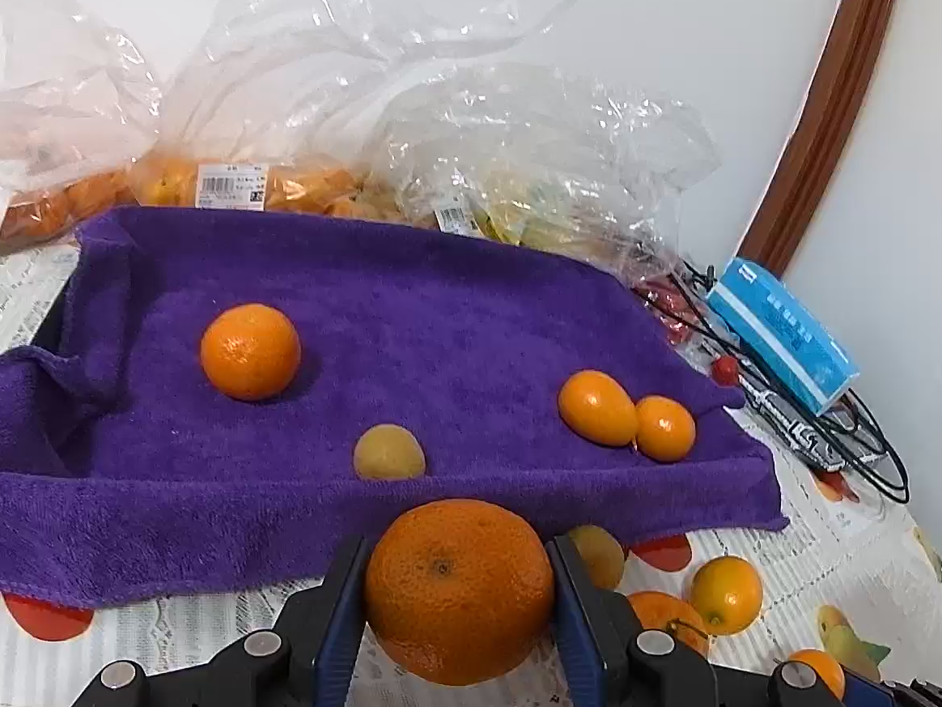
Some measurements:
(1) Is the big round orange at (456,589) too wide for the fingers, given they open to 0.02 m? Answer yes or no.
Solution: Yes
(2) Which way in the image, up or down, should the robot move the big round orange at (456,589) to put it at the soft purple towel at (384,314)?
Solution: Up
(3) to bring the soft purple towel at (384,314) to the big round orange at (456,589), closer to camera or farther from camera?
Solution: Closer
